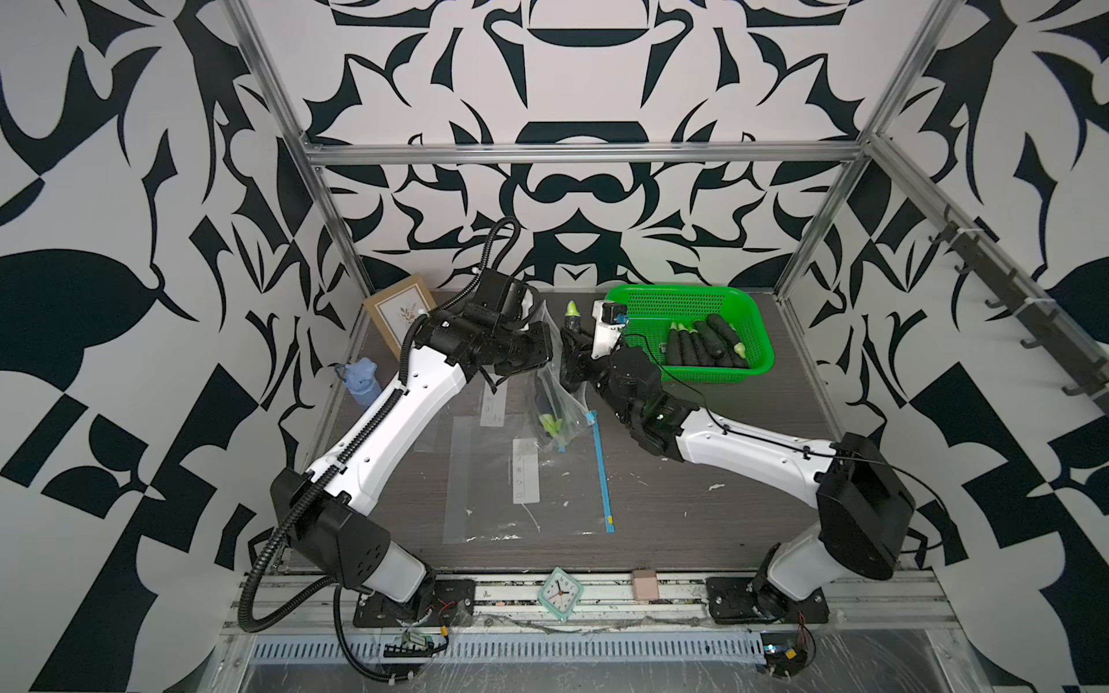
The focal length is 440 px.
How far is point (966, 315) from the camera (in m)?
0.733
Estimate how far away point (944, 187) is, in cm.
76.5
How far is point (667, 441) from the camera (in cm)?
59.6
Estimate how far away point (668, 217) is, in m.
1.100
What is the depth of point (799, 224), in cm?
110.5
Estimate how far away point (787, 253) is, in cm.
118.4
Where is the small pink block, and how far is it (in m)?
(644, 580), 0.766 m
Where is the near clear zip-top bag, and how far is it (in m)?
(546, 489), 0.886 m
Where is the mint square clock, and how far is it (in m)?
(561, 592), 0.748 m
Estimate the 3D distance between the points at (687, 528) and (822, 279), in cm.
71.8
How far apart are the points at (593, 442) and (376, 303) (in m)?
0.572
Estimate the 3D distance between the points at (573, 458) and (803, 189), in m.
0.826
